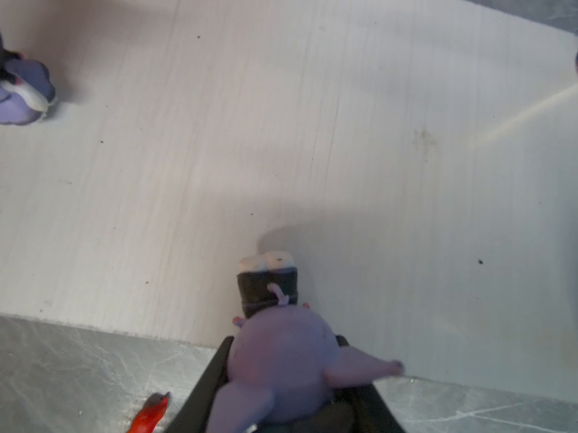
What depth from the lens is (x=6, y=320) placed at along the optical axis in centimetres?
15.0

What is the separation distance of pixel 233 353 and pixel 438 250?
0.106 meters

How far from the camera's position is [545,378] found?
0.403 ft

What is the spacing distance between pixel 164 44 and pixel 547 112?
0.214 m

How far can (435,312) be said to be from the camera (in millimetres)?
120

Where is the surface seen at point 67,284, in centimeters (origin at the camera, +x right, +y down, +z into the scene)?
(-9.2, 2.6, 10.0)

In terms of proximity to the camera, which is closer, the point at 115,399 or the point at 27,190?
the point at 27,190

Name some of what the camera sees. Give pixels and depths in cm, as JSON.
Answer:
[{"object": "lilac figurine", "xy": [280, 359], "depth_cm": 6.7}]

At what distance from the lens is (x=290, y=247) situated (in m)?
0.114

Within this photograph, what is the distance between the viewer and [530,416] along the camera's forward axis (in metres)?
0.190

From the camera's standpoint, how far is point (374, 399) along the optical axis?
66 mm

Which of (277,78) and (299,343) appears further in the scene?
(277,78)

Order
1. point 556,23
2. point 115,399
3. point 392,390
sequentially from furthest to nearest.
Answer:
point 556,23 > point 392,390 > point 115,399

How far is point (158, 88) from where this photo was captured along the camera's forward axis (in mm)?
114

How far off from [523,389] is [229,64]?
8.14 inches

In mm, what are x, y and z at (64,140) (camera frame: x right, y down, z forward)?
(-100, -32, 106)

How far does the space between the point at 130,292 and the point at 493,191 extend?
18.4cm

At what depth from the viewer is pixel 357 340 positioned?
0.371ft
